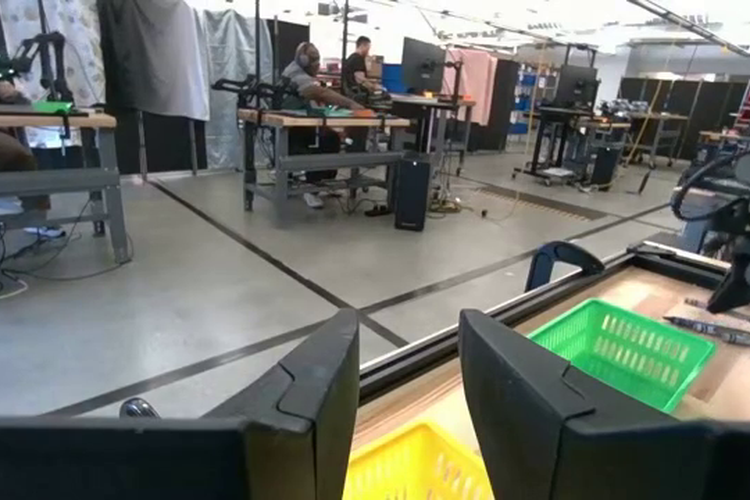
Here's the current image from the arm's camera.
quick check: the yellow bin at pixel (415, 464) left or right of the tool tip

right

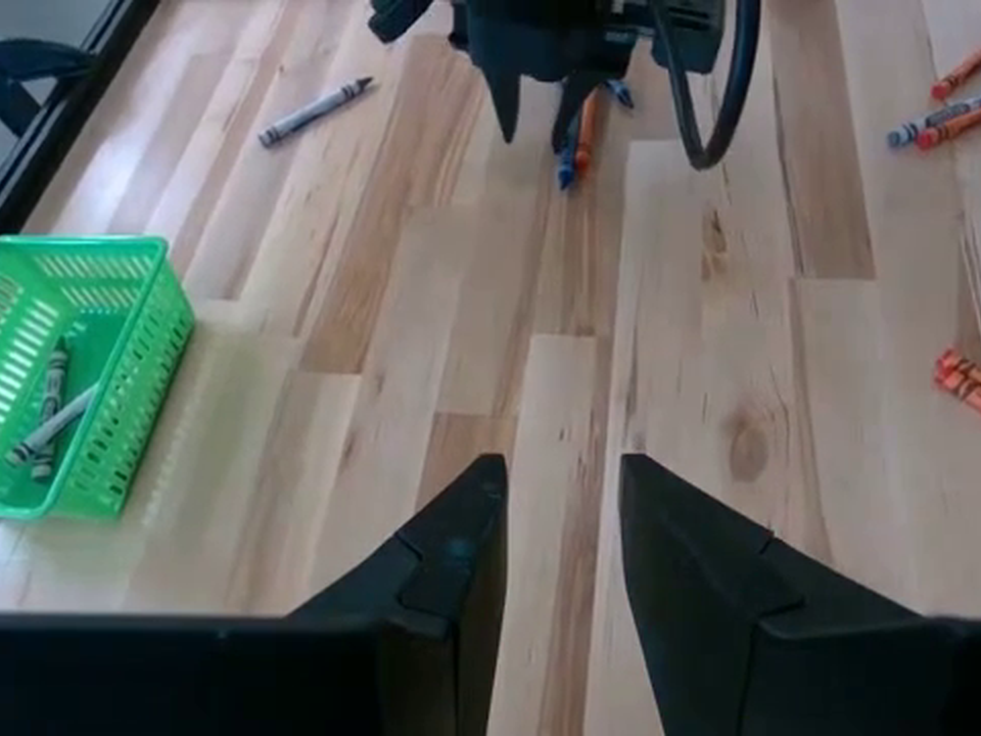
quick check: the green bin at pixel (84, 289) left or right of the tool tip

left

